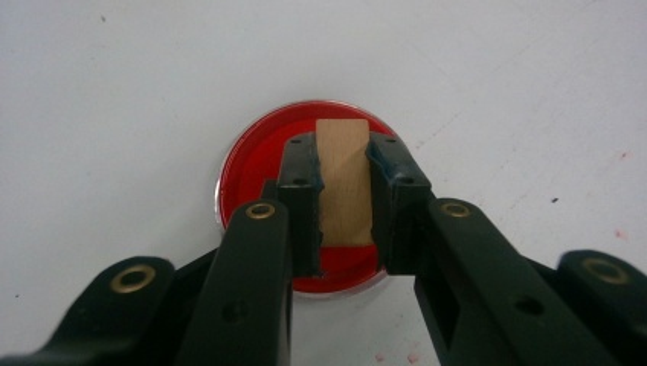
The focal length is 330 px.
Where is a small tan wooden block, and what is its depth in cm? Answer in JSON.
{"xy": [342, 133], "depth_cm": 10.3}
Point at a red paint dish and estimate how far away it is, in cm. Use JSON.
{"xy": [252, 163], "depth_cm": 13.2}
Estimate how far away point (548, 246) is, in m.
0.137
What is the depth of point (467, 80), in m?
0.158
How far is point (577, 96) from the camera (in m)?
0.157
